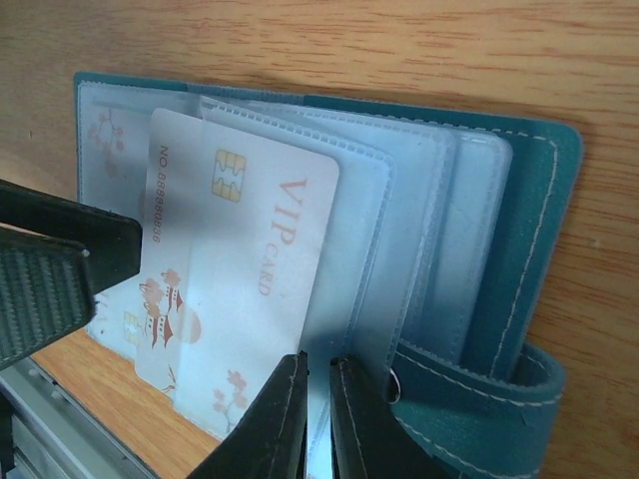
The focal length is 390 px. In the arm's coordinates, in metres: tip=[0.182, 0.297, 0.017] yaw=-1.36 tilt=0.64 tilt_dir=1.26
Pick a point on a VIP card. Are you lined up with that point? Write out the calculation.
VIP card: at (250, 229)
Where the gripper would land, going straight down: (319, 375)
Error right in the picture ≈ -0.016 m
Error up in the picture ≈ 0.036 m
Picture right, in the arm's axes = (cos(yaw), sin(yaw)) = (cos(-1.36), sin(-1.36)) = (0.209, -0.978)
Picture up, in the arm's axes = (-sin(yaw), cos(yaw)) = (0.978, 0.209)
Move = error right × picture right + error up × picture up = -0.016 × (0.209, -0.978) + 0.036 × (0.978, 0.209) = (0.032, 0.023) m
Goal = tip + move = (0.182, 0.297) + (0.032, 0.023) = (0.214, 0.320) m
Length of the move = √(0.032² + 0.023²) = 0.039 m
Lined up (within 0.02 m)? 0.039 ≥ 0.02, so no
